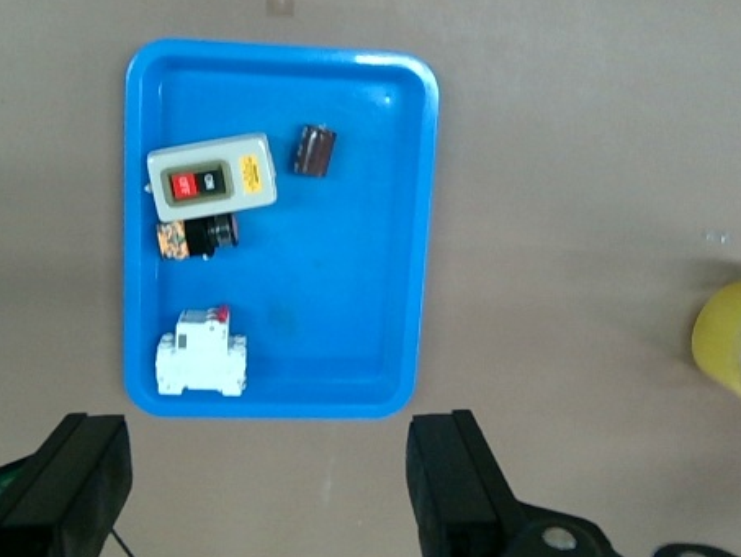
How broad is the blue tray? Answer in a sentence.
I'd estimate 26 centimeters.
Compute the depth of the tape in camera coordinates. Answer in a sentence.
It's 59 centimeters away.
